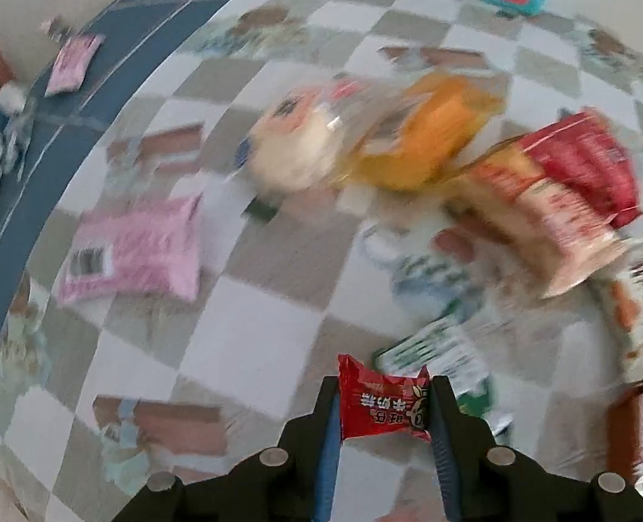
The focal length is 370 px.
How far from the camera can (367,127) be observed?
0.201 metres

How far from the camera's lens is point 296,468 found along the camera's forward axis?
77 mm

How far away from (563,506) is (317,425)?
64 millimetres

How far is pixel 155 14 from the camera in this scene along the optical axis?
365mm

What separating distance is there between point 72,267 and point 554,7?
548 millimetres

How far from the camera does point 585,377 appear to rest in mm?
164

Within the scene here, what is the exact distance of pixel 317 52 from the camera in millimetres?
285

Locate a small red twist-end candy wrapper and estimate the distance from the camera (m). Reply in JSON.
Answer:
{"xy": [384, 403], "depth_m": 0.110}

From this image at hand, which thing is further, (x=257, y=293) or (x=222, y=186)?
(x=222, y=186)

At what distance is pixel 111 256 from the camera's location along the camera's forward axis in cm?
18.6

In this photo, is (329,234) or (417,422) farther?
(329,234)

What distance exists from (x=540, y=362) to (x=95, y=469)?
0.897 ft

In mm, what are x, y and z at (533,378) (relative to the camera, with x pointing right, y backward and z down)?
(113, -169, 63)

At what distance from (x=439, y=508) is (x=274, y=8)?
44.4 cm

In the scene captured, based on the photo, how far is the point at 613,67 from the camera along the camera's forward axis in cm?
26.7

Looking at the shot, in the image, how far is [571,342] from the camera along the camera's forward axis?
173 millimetres

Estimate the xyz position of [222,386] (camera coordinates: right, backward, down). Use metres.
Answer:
(-0.055, -0.186, 0.065)

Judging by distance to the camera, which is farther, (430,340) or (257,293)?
(257,293)
